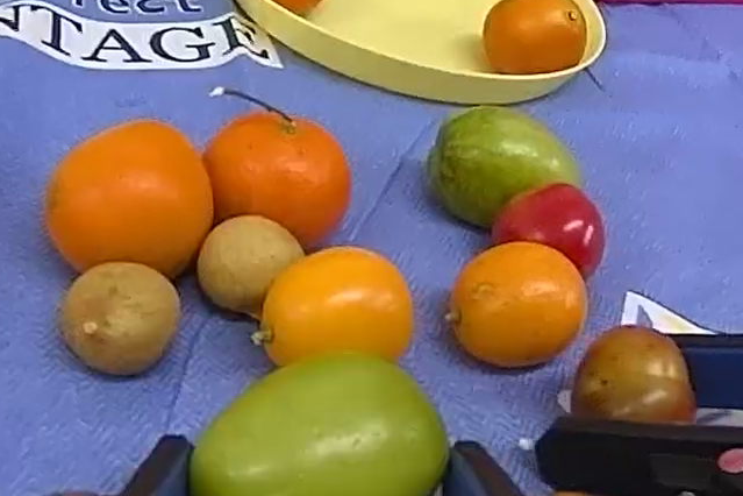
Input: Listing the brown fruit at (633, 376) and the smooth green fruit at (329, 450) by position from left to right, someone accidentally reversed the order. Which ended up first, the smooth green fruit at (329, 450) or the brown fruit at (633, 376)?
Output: The brown fruit.
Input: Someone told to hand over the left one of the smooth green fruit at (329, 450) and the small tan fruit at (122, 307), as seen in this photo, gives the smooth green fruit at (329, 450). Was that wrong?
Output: Yes.
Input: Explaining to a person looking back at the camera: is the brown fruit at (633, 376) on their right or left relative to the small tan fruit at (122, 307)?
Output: Left.
